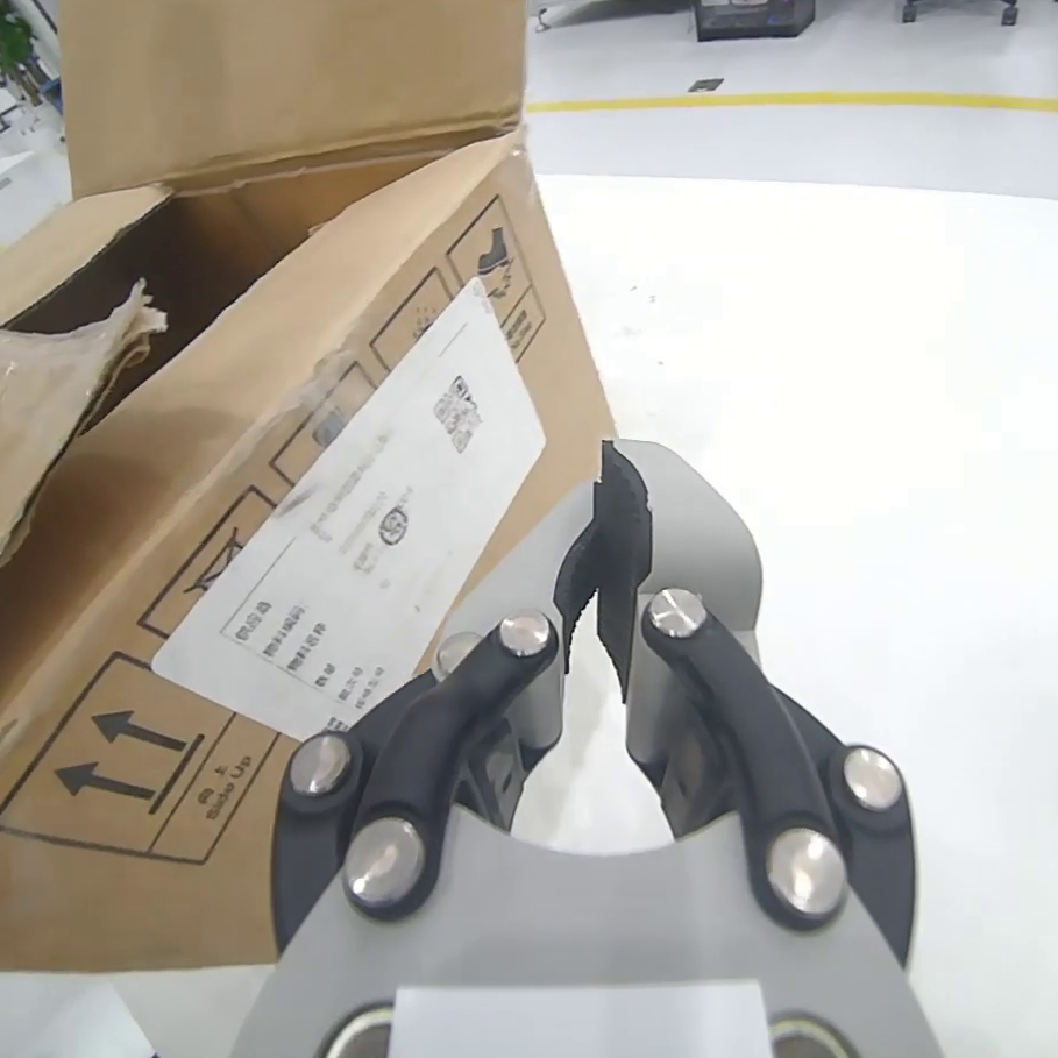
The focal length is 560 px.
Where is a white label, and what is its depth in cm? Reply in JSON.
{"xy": [374, 509], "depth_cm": 14.9}
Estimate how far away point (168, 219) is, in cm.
26.8
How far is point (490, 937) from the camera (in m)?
0.054
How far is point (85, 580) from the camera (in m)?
0.100
